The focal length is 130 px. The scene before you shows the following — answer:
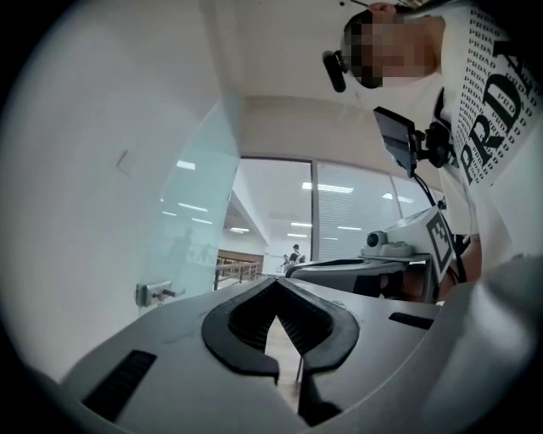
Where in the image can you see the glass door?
(199, 212)

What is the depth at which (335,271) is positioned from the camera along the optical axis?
0.09 m

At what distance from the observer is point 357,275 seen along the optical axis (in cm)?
8.6

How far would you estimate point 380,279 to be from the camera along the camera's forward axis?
0.270ft

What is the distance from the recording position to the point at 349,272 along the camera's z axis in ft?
0.29

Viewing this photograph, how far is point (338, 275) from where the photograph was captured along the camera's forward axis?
89 millimetres

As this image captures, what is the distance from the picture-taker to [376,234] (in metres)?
0.14

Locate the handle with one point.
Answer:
(153,292)
